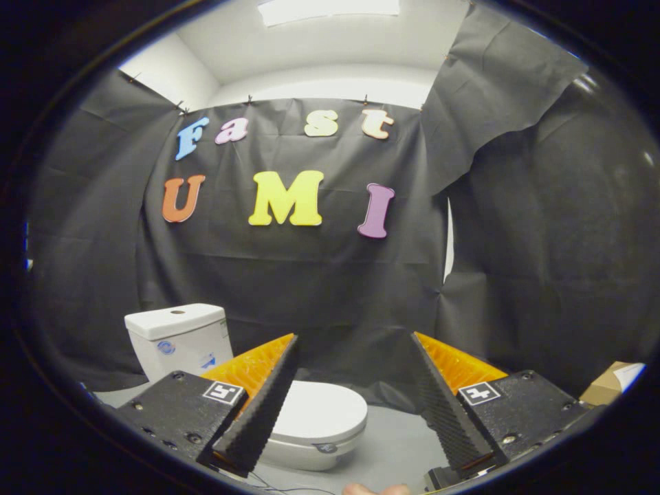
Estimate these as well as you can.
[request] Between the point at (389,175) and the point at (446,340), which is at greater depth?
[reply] The point at (389,175)
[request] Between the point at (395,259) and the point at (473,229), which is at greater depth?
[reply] The point at (395,259)
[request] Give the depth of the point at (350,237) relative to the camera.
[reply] 110.8 centimeters
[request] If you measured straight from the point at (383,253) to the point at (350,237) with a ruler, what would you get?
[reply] 19.2 centimeters
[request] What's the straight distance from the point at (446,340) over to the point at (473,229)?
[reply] 52.8 centimeters
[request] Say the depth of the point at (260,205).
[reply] 111.3 centimeters
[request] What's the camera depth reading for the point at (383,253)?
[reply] 110.5 centimeters
